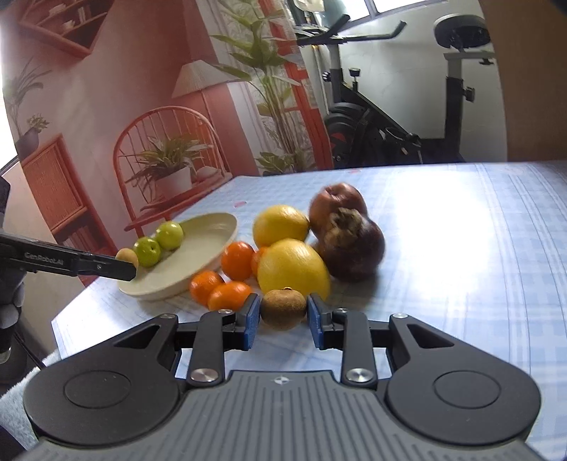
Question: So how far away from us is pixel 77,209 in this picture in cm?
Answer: 73.4

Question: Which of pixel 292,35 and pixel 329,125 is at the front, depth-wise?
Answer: pixel 292,35

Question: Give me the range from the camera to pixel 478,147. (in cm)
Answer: 90.0

